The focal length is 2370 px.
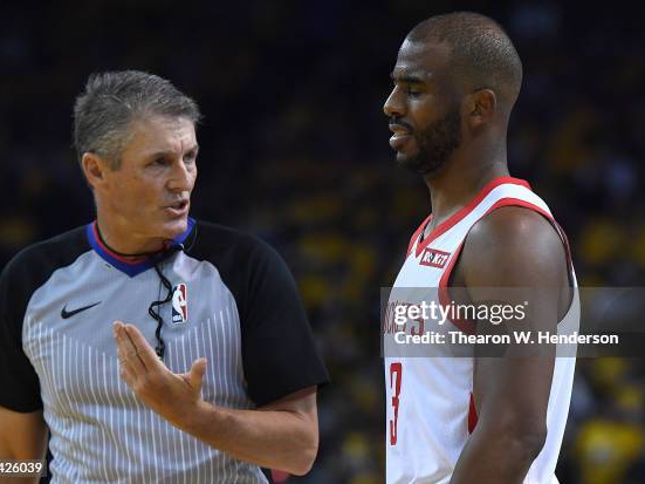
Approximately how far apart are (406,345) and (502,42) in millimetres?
796

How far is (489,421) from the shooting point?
5.17m

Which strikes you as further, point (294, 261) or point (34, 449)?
point (294, 261)

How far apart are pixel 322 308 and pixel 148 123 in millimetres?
13542

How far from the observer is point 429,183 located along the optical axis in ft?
20.3

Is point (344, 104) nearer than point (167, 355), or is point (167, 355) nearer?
point (167, 355)

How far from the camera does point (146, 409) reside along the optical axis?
6.30 meters

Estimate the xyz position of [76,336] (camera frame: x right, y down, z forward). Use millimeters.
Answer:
(-674, 260, 6502)

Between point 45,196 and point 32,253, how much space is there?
52.7ft

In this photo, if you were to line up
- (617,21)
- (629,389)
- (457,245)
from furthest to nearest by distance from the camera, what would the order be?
(617,21) → (629,389) → (457,245)

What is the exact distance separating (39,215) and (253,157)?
3643 millimetres

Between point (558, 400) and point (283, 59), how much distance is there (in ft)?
72.8

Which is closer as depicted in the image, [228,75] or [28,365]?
[28,365]

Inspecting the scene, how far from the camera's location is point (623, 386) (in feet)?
54.5

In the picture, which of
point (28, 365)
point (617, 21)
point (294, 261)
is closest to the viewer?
point (28, 365)

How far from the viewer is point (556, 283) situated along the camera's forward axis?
17.2 ft

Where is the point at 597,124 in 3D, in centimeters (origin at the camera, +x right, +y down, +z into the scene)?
(264, -112, 2274)

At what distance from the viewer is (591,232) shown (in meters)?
20.3

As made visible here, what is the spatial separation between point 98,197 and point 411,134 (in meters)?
1.16

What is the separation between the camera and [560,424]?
5.71m

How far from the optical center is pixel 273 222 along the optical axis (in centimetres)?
2295

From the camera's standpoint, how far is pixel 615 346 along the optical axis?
44.2 ft

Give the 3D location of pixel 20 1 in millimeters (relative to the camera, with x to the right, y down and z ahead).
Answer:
(-3726, -2961, 29240)
